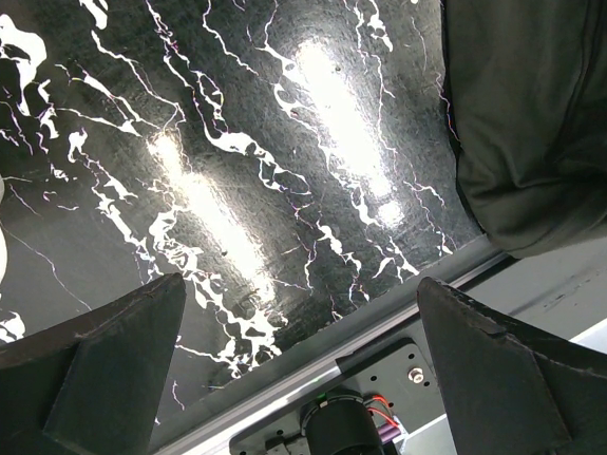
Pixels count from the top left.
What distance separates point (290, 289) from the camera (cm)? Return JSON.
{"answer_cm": 34.0}
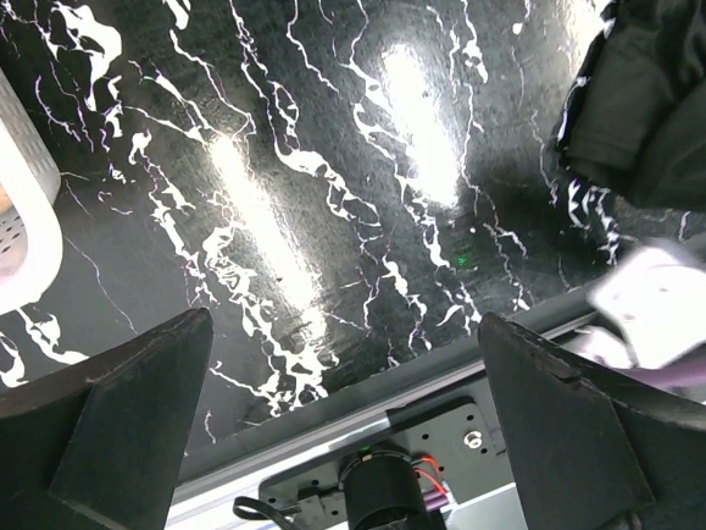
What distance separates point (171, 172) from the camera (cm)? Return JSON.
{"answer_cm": 30.4}
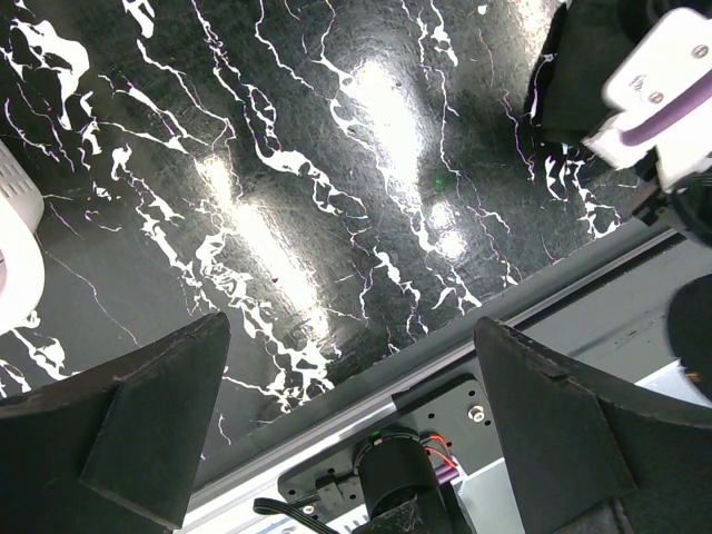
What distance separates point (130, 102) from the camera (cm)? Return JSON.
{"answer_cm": 26.0}
